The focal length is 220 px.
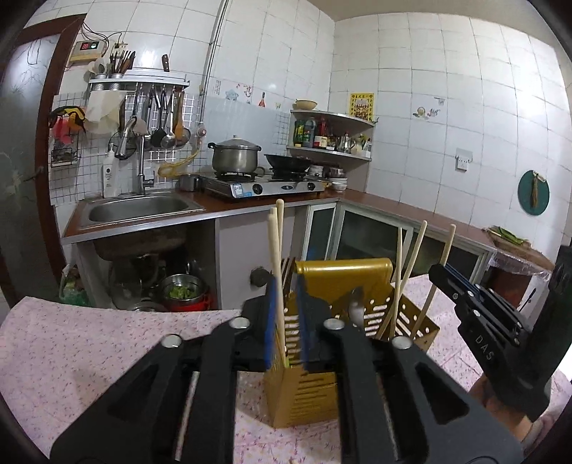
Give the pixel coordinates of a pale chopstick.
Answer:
(276, 271)

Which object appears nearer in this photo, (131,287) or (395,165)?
(131,287)

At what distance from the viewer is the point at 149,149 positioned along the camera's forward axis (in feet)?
3.14

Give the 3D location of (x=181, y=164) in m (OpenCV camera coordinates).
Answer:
(-0.611, -0.369, 1.158)

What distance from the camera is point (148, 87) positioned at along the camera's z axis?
82.2 centimetres

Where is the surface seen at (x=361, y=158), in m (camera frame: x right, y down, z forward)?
(0.634, -0.574, 1.700)

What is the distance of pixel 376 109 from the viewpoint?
1652 mm

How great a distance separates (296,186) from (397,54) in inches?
64.99

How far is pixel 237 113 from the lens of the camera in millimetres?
1351

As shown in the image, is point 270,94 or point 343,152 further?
point 343,152

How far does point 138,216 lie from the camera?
2.564 feet

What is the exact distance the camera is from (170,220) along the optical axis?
27.35 inches

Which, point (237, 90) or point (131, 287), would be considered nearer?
point (131, 287)

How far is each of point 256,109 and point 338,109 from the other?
917 millimetres

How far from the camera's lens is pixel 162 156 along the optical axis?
106.8 cm

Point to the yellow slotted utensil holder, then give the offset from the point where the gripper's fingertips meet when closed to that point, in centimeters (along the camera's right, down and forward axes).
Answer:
[343,282], offset (5.5, 1.7, 6.8)

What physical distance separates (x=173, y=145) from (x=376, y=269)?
1.18m

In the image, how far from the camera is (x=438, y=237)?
40.58 inches

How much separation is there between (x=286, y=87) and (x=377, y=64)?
920 millimetres

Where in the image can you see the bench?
[89,350]
